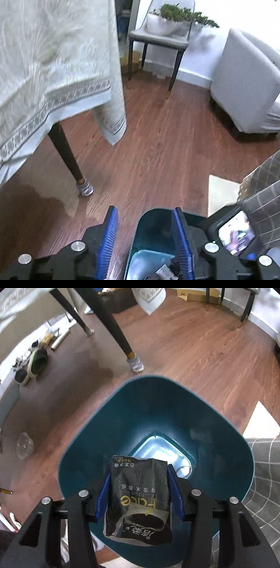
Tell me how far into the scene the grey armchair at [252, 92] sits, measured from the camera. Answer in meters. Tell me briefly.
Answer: 0.90 m from the camera.
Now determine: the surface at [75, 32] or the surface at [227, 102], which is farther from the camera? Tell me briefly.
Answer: The surface at [227, 102] sits farther back.
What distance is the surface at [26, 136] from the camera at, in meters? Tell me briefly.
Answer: About 0.22 m.
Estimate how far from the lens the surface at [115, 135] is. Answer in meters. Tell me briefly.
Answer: Maybe 0.47 m.
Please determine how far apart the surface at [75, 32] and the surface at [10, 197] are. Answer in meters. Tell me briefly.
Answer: approx 0.69 m
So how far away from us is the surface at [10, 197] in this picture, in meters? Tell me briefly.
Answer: Roughly 0.60 m.
